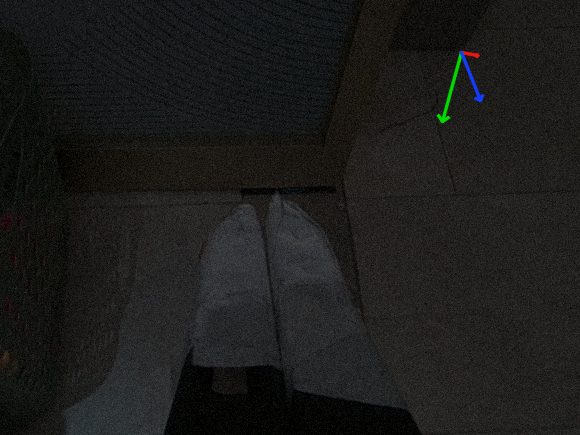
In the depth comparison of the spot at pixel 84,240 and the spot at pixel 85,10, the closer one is the spot at pixel 85,10.
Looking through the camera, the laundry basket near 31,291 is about 504 mm away.
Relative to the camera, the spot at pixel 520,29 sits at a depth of 1010 mm.
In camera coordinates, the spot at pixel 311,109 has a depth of 686 mm.
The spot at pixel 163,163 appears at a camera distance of 744 mm.
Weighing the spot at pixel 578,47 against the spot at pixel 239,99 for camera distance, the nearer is the spot at pixel 239,99.
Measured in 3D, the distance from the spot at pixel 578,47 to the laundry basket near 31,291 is 952 mm.
